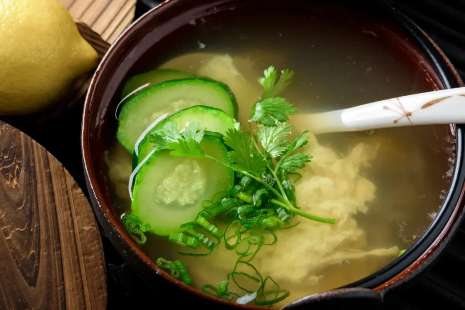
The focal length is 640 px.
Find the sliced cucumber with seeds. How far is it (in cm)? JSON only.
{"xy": [170, 105], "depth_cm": 30.2}
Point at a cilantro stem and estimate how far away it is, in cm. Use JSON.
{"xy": [279, 195], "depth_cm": 27.8}
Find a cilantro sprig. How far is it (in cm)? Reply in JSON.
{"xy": [254, 147], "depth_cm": 29.0}
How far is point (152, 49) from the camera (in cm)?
31.3
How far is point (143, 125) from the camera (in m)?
0.301
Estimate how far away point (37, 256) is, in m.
0.298
